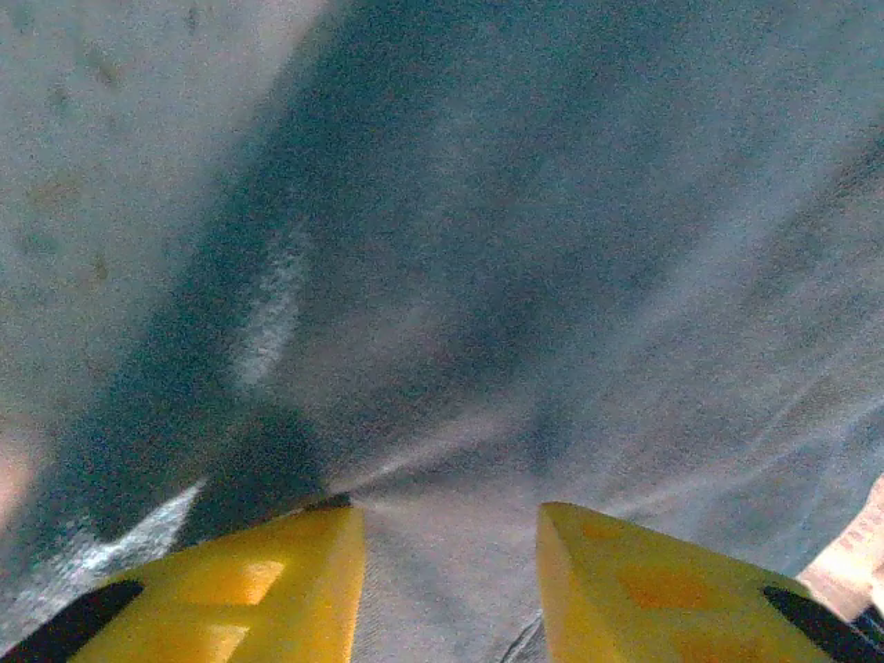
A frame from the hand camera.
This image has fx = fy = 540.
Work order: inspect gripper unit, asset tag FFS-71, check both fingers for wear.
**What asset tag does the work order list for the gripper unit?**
The work order lists asset tag FFS-71.

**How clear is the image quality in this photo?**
Grainy and rather blurry

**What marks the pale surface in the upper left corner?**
Faint, blurry dark spots

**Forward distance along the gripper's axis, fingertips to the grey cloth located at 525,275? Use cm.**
1.2 cm.

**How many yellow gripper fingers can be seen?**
There are two yellow gripper fingers.

